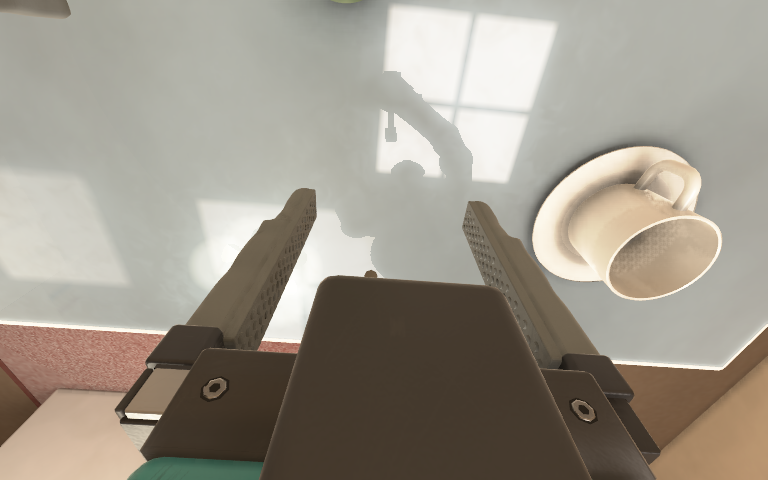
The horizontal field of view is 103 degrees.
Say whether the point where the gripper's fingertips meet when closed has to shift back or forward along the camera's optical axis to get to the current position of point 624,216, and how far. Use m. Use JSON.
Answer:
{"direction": "forward", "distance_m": 0.132}

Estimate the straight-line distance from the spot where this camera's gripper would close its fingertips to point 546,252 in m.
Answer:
0.301

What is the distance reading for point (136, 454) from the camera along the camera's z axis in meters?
1.675

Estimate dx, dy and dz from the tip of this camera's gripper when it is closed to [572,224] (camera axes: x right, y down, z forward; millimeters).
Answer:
(218, -1, 193)

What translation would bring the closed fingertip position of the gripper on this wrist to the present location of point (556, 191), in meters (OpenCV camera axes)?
(0.190, -0.038, 0.178)

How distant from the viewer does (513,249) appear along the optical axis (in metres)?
0.123

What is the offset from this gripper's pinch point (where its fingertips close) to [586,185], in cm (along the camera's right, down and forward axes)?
(22.1, -4.4, 17.3)

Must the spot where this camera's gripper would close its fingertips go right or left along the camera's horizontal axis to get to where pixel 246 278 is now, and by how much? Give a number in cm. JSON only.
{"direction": "left", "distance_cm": 4.7}

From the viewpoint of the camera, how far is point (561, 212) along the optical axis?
35.9cm

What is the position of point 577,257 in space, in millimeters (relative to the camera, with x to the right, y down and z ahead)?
(249, 23, 396)

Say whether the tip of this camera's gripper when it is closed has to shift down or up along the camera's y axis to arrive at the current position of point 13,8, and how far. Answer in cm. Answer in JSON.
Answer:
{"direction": "up", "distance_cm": 7.0}

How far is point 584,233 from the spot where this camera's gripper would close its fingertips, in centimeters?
27.6

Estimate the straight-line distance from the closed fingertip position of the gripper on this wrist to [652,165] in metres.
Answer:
0.307

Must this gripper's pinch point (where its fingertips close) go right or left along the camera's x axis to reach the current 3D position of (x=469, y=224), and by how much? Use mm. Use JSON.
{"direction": "right", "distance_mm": 40}

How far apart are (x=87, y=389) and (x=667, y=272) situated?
2.886m

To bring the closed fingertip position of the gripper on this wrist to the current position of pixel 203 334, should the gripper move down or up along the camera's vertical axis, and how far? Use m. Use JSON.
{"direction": "down", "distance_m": 0.040}

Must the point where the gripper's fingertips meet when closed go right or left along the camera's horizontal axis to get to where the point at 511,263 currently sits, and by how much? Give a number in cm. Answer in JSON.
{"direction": "right", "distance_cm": 4.4}

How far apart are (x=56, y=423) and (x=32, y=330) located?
0.576 meters

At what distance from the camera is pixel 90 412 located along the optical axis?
6.032 feet

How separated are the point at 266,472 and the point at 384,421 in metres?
0.011
